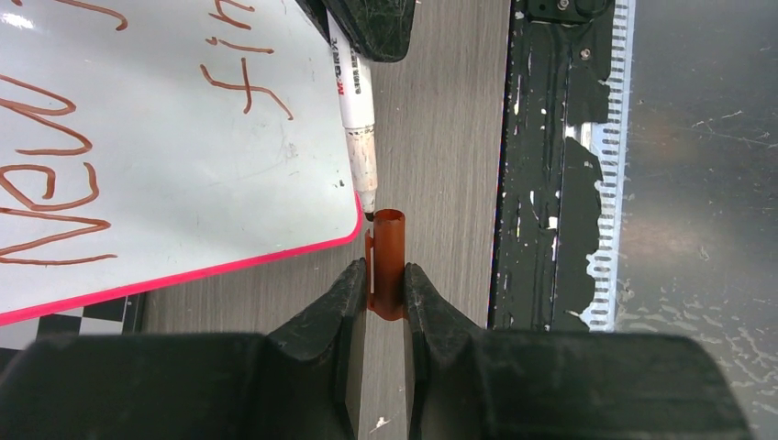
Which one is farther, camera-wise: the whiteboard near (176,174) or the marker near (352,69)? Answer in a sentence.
Out of the whiteboard near (176,174) and the marker near (352,69), the one further from the camera is the whiteboard.
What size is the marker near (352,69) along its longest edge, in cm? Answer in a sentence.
From one end to the other, the marker near (352,69) is roughly 5.3 cm.
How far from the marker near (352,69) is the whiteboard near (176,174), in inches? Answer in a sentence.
From the whiteboard near (176,174) to the marker near (352,69) it is 7.5 in.
